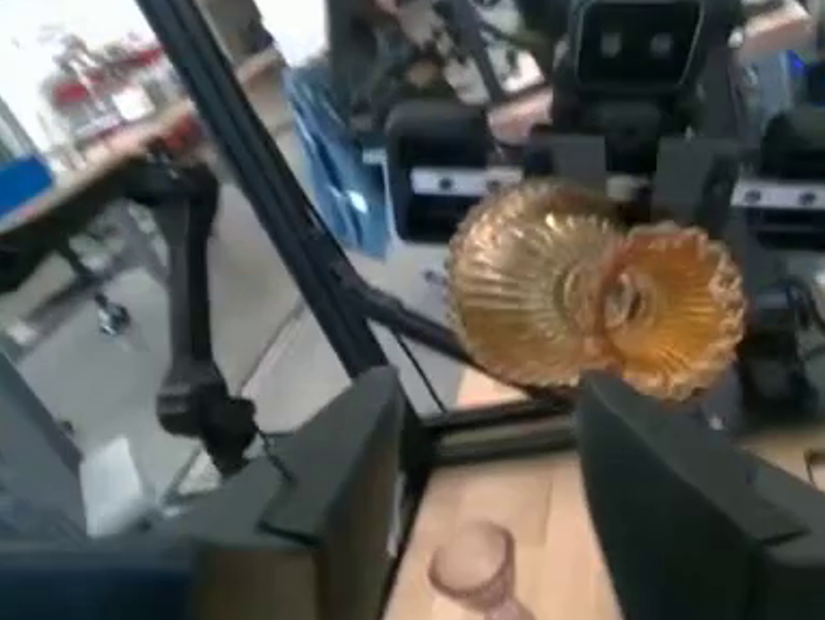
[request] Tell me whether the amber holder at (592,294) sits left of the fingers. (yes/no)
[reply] no
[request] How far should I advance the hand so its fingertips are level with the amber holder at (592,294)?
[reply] 0.080 m
